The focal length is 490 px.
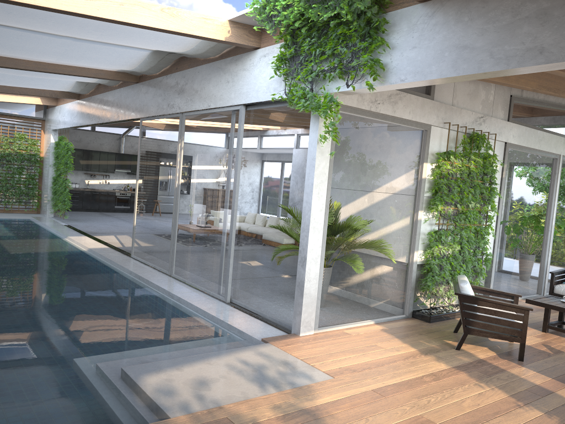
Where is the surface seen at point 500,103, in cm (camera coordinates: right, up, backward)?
(340, 169, -764)

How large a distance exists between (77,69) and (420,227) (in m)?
6.70

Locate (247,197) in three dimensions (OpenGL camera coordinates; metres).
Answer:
(-0.47, 0.20, -6.63)

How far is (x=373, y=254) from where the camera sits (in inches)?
245

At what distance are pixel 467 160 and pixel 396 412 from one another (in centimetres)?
418

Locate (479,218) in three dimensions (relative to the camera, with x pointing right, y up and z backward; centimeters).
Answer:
(293, -9, -727)

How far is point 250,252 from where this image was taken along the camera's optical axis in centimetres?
652

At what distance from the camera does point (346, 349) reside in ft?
17.1

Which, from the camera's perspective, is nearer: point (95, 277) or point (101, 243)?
point (95, 277)

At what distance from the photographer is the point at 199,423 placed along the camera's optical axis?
3394mm

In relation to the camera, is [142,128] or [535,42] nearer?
[535,42]

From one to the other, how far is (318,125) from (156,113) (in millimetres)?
4480

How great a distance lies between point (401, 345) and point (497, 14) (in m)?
3.50

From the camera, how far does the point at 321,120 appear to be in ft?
17.7

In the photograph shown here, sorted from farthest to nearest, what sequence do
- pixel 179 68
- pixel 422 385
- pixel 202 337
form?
pixel 179 68 → pixel 202 337 → pixel 422 385

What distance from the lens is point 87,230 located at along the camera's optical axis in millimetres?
13069

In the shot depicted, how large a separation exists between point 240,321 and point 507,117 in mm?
5307

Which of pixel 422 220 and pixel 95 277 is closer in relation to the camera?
pixel 422 220

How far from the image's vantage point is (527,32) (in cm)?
359

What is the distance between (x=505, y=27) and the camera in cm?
372

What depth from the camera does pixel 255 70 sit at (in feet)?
21.0

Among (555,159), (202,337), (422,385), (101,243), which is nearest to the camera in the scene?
(422,385)

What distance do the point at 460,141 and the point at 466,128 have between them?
0.84 ft
